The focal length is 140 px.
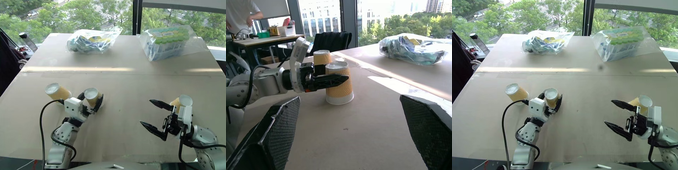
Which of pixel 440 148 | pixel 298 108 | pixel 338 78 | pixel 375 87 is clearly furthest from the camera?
pixel 375 87

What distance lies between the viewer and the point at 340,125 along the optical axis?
262mm

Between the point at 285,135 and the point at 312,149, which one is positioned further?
the point at 312,149

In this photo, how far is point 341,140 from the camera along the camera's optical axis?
0.231 metres

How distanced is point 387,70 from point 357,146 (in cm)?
34.0

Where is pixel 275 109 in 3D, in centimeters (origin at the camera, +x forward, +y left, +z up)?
(7.3, 3.2, -1.3)

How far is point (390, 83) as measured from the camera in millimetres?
393

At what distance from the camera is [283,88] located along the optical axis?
30.7cm

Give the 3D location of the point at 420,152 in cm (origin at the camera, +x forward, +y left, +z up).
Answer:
(7.7, -4.7, -3.8)

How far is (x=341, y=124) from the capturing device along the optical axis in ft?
0.867

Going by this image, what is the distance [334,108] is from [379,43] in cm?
44.2

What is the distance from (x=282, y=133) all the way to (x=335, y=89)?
24.4cm

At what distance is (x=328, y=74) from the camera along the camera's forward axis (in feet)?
0.994

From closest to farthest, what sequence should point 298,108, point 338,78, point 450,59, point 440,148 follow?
point 440,148, point 298,108, point 338,78, point 450,59

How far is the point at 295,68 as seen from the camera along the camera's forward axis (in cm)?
28.3

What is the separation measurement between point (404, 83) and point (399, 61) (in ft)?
0.684

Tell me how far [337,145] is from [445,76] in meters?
0.382

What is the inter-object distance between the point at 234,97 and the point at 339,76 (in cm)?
21.2

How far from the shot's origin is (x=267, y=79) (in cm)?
28.4

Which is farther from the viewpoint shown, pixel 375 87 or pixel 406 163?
pixel 375 87

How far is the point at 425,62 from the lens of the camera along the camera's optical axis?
0.498 m

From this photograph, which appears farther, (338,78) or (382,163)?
(338,78)

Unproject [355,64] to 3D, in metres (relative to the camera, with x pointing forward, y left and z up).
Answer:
(0.573, -0.078, 0.086)
